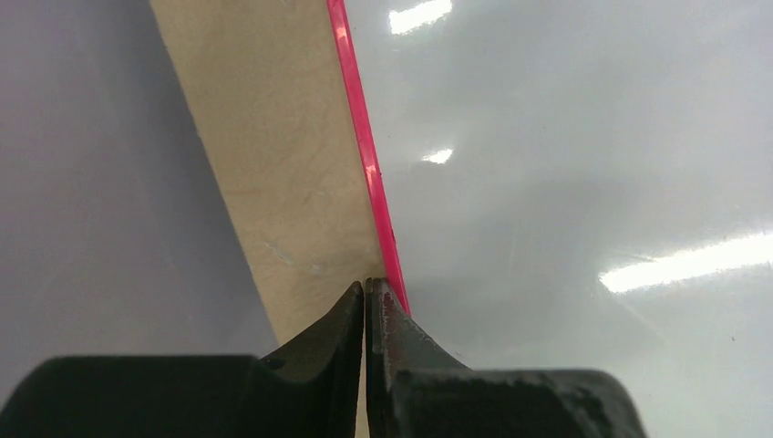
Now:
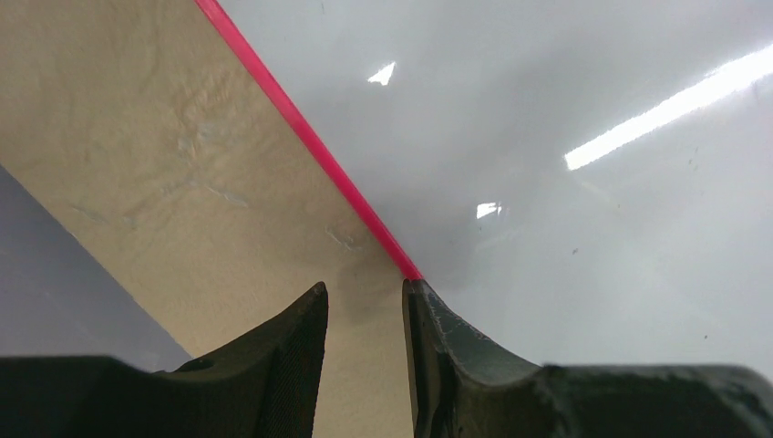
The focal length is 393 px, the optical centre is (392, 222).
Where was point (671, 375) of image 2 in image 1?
on the gripper
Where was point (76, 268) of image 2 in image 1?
[235, 302]
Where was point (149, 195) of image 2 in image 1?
[355, 251]
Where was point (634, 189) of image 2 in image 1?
out of view
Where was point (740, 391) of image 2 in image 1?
on the gripper
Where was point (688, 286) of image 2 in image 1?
out of view
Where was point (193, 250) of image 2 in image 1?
hidden
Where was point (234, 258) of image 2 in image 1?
hidden
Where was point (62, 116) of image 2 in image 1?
[303, 156]
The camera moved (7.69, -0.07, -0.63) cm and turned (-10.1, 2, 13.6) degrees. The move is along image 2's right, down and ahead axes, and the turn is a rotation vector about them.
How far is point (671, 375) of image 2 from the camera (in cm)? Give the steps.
Match in image 1: it moves with the camera, so can't triangulate
Depth ≈ 3.4 cm
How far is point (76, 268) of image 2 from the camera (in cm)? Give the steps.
Match in image 1: (235, 302)
Lens distortion: small
With the camera's turn undone = (235, 302) rotated by (10.1, -2, -13.6) degrees = (239, 268)
Disparity in x = 239 - 76 = 163 px
Pixels from centre = 239 - 392 = -153 px
Depth = (focal length * move right - pixels from centre * move ahead) / disparity = (393 * 7.69 - (-153) * (-0.63)) / 163 = (3022.17 - 96.39) / 163 = 2925.78 / 163 = 17.9 cm
